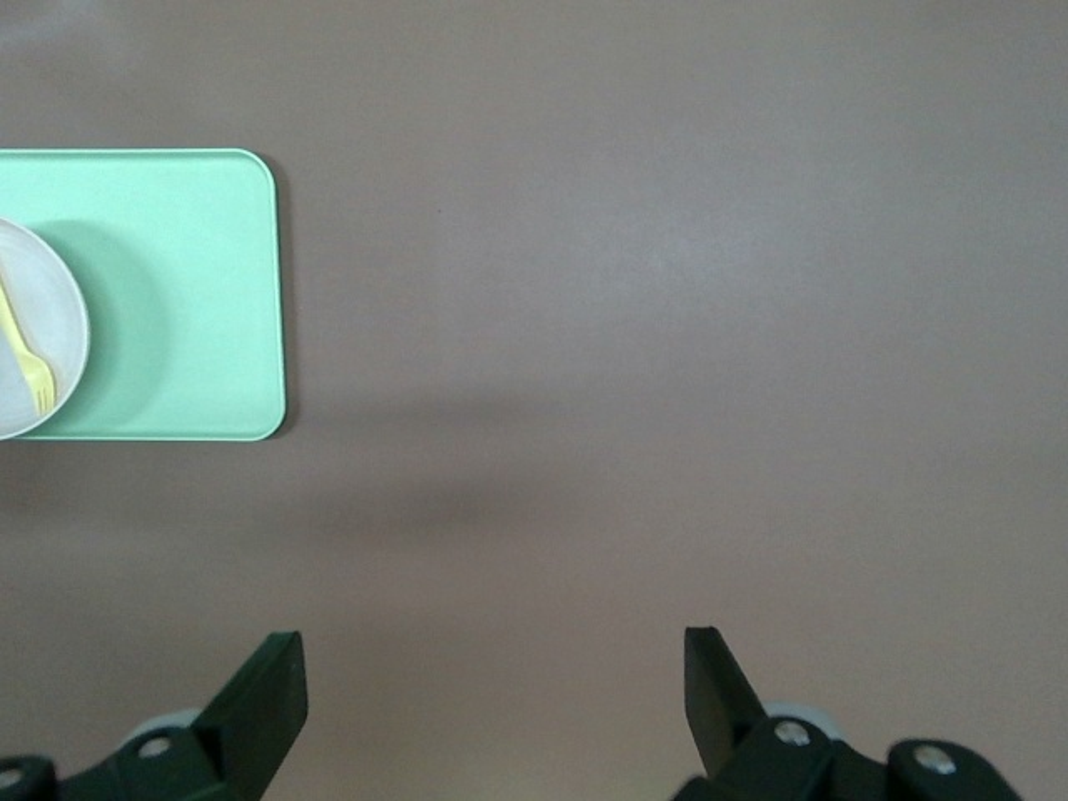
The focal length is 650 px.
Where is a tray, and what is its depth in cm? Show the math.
Pixel: (164, 234)
Endpoints: (142, 151), (142, 439)
Span in pixels = 439 − 151 = 288 px
Real span ≈ 26.8 cm
Depth = focal length × real span / span in pixels = 650 × 26.8 / 288 = 60.5 cm
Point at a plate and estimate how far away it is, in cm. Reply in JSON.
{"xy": [45, 299], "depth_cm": 60.1}
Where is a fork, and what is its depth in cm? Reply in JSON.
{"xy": [39, 376], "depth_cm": 60.8}
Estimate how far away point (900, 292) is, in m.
0.580
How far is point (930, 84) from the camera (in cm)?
55.5
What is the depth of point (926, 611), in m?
0.618
